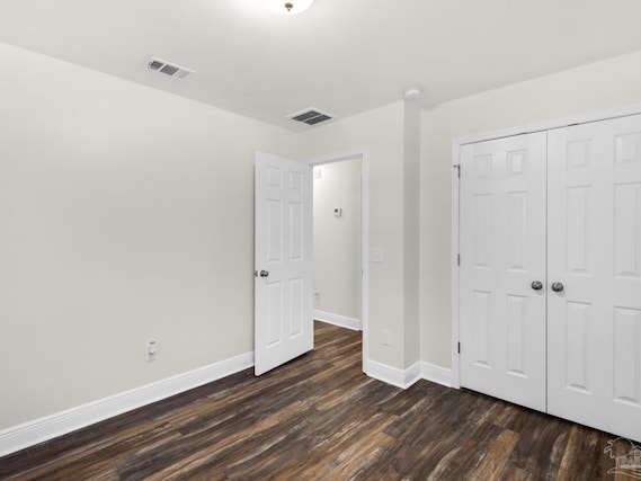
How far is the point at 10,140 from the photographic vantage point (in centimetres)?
210

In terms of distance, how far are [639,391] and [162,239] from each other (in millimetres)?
3498

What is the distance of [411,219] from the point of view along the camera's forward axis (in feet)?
10.2

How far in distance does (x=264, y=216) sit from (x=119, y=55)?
1645 mm

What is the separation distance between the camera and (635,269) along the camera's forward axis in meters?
2.23

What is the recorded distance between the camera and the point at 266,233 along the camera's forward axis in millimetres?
3342

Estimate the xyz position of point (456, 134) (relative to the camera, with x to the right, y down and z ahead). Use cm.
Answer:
(117, -91, 298)

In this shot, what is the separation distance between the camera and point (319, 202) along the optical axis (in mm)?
5231

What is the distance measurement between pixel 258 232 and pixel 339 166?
2119 millimetres

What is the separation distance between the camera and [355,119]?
131 inches

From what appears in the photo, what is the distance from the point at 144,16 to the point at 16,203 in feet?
4.56

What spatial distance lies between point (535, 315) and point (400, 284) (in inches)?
40.3

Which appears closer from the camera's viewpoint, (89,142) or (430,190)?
(89,142)

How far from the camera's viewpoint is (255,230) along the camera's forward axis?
3323 millimetres

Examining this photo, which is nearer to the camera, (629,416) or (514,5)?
(514,5)

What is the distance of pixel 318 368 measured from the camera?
3414mm

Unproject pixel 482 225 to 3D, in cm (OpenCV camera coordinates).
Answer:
(132, -12, 284)

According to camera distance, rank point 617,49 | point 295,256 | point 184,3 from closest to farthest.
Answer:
1. point 184,3
2. point 617,49
3. point 295,256

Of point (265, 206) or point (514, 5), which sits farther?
point (265, 206)

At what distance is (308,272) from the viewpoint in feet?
12.5

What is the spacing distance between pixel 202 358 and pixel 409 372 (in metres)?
1.85

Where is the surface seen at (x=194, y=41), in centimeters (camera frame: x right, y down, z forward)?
(-76, -120, 206)

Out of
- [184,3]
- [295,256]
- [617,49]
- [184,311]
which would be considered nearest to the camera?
[184,3]
